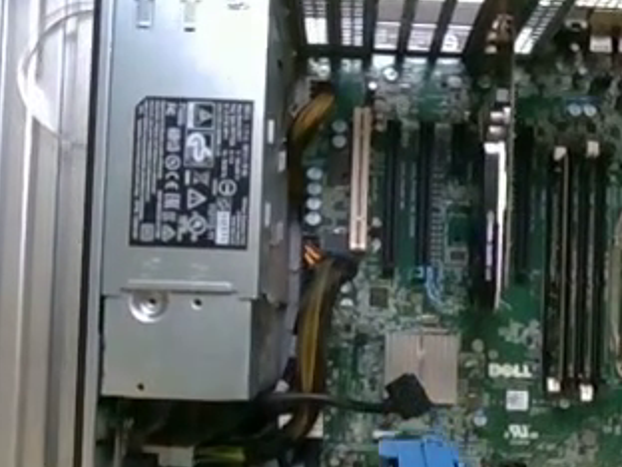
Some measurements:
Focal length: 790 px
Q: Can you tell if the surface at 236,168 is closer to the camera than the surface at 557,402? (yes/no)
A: Yes
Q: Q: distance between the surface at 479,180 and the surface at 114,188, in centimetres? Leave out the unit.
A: 19.9
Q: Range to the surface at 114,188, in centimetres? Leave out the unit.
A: 34.7
